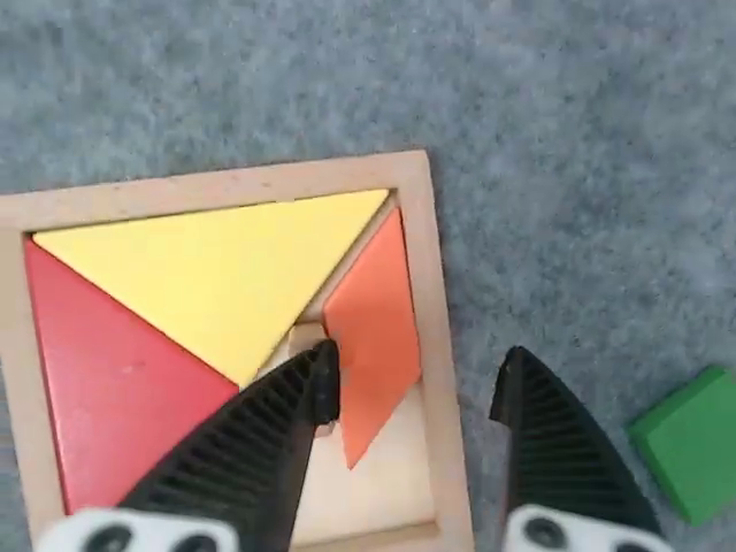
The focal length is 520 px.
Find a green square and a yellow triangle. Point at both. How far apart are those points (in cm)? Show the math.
Green square: pixel (690, 442), depth ≈ 16.1 cm
Yellow triangle: pixel (220, 277), depth ≈ 14.4 cm
Gap in the image plane ≈ 15.0 cm
Depth gap = 16.1 - 14.4 = 1.7 cm
Distance = √(gap in the image plane² + depth gap²) = √(15.0² + 1.7²) = 15.1 cm
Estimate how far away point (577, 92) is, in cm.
16.6
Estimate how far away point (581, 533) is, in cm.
7.4
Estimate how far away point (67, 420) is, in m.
0.139
